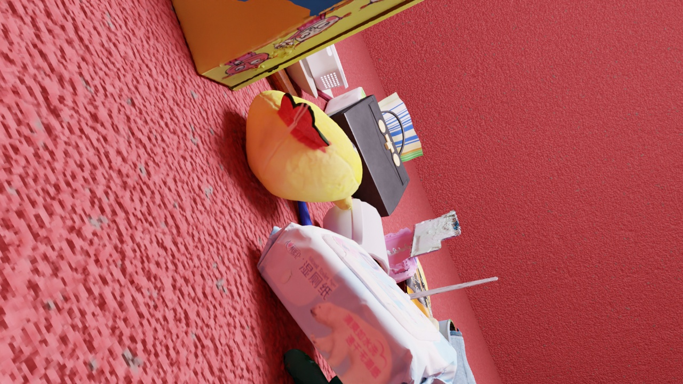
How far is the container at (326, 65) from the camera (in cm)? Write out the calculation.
Opposite edges: (329, 45), (345, 88)
Physical span ≈ 7.9 cm
Span in pixels = √((345 − 329)² + (88 − 45)²) = 46 px
Focal length ≈ 490 px
Distance from the camera = focal length × physical span / span in pixels = 490 × 7.9 / 46 = 84.2 cm
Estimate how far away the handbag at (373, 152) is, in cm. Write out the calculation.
Opposite edges: (347, 107), (391, 214)
Physical span ≈ 19.8 cm
Span in pixels = √((391 − 347)² + (214 − 107)²) = 116 px
Distance from the camera = focal length × physical span / span in pixels = 490 × 19.8 / 116 = 83.6 cm
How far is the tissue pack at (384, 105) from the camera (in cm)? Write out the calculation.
Opposite edges: (331, 98), (422, 155)
Physical span ≈ 20.7 cm
Span in pixels = √((422 − 331)² + (155 − 98)²) = 107 px
Distance from the camera = focal length × physical span / span in pixels = 490 × 20.7 / 107 = 94.8 cm
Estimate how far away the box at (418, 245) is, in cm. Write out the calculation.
Opposite edges: (388, 259), (460, 233)
Physical span ≈ 12.4 cm
Span in pixels = √((460 − 388)² + (259 − 233)²) = 77 px
Distance from the camera = focal length × physical span / span in pixels = 490 × 12.4 / 77 = 78.9 cm
